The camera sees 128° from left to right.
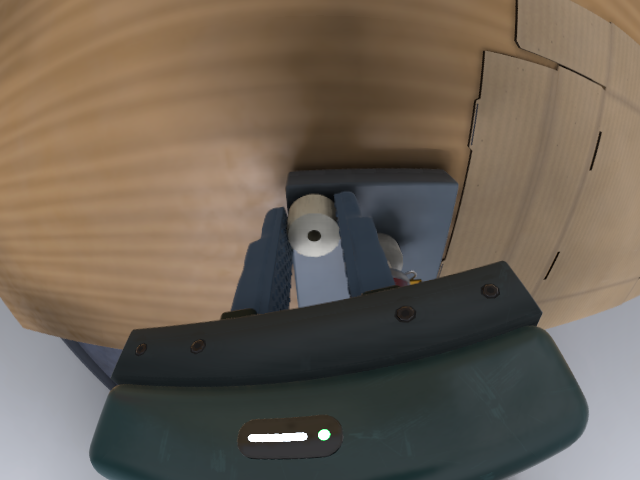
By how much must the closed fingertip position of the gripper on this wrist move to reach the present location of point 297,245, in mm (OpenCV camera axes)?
(-8, 16, -12)

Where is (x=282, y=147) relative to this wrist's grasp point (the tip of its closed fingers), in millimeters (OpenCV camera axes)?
(-19, -42, 10)

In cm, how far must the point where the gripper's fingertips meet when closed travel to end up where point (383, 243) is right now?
4.3

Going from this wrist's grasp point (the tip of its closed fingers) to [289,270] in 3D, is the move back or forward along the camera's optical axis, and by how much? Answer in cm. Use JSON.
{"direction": "back", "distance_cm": 2.4}

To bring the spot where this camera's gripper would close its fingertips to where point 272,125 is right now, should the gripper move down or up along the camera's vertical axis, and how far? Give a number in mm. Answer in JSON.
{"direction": "up", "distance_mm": 53}

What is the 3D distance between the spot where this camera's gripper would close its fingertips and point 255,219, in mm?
54

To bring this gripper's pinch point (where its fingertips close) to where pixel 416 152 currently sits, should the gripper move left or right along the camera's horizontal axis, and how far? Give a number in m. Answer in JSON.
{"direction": "right", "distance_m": 0.064}

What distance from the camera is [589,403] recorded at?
0.88 meters

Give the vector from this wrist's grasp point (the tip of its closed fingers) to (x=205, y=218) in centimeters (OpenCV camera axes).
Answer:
(-7.6, -0.2, 3.4)

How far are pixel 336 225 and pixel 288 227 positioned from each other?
0.076 ft

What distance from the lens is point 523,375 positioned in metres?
0.04

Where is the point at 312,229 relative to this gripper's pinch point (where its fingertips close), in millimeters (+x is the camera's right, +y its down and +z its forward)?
(0, 8, -17)

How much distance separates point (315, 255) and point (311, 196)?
0.03 m

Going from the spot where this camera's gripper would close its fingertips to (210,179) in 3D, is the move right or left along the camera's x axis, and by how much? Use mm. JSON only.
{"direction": "left", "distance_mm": 66}

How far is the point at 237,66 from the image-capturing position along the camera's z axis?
0.437 feet

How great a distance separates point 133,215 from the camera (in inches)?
7.16

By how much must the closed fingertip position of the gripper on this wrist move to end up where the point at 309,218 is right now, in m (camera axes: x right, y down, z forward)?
(-0.001, 0.003, -0.020)

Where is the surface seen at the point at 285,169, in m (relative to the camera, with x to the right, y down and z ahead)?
(-0.021, -0.043, 0.170)

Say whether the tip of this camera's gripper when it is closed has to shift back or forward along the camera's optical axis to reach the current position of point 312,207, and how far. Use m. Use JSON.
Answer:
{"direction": "back", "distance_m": 0.019}

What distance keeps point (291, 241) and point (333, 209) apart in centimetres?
2.6
